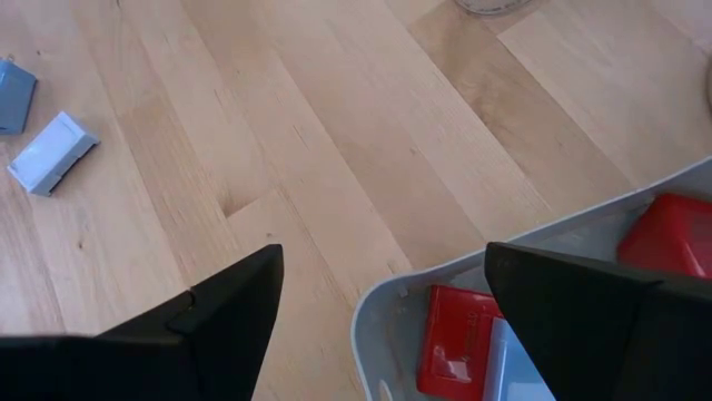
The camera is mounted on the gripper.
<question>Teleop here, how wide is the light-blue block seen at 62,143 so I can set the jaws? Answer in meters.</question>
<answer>Roughly 0.037 meters</answer>
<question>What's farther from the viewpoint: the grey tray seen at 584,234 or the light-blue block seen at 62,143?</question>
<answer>The light-blue block</answer>
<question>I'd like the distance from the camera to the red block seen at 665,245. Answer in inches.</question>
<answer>Roughly 6.5 inches</answer>
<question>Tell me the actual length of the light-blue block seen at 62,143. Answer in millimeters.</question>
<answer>Roughly 63 millimeters</answer>
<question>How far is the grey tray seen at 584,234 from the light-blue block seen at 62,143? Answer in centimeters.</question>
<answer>Roughly 38.0 centimeters</answer>
